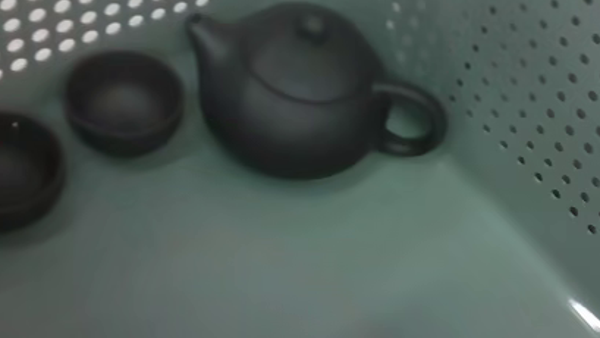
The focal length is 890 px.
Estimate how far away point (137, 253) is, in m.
0.352
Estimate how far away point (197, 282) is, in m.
0.350
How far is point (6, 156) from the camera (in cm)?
34.5
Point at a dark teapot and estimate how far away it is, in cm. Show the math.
Location: (298, 93)
Opposite edges: (309, 4), (329, 175)
Size in pixels = √((329 - 309)² + (175 - 4)²) = 172 px
True size ≈ 7.4 cm
Distance from the camera = focal length × true size / size in pixels = 890 × 7.4 / 172 = 38.3 cm
